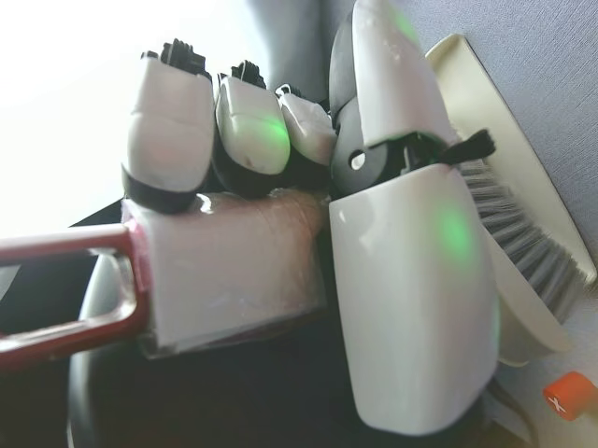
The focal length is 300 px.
How distant is the spot at pixel <544, 209> from the spot at pixel <516, 161>, in centimetres? Roughly is fine. Reply in plain English.
Answer: I'd say 3 centimeters.
What's the distance to the spot at pixel <544, 209> from the camera position, in centimetres? Roughly is fine. Reply in plain English.
Answer: It's about 17 centimeters away.
How far is the spot at pixel <516, 161> from me, looking through this camera, in centimetres? Roughly is fine. Reply in plain English.
Answer: It's about 17 centimeters away.
